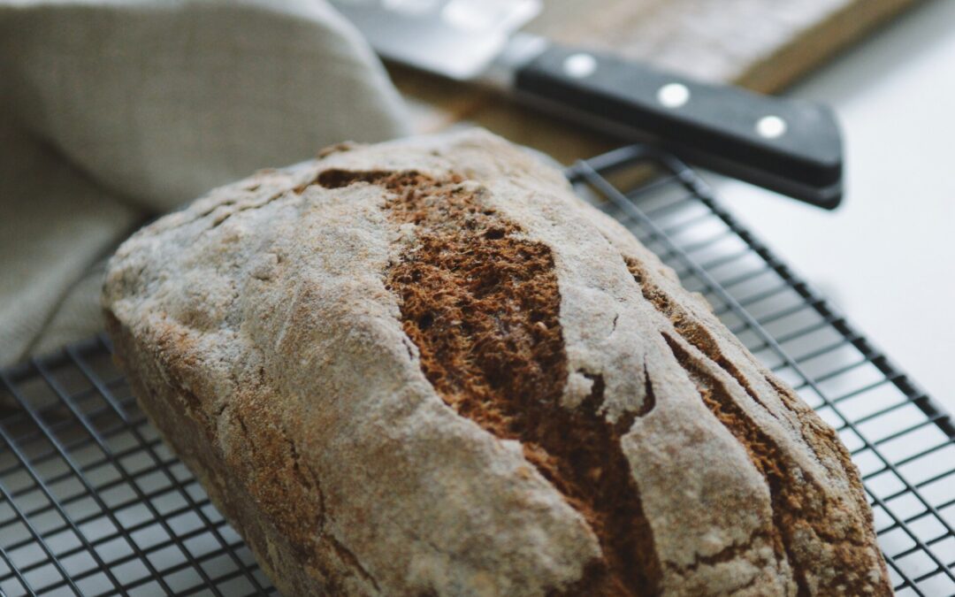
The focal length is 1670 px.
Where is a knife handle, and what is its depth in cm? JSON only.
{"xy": [697, 121], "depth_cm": 54.3}
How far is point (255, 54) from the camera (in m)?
0.540
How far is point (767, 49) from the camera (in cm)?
61.3
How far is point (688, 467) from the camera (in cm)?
36.4
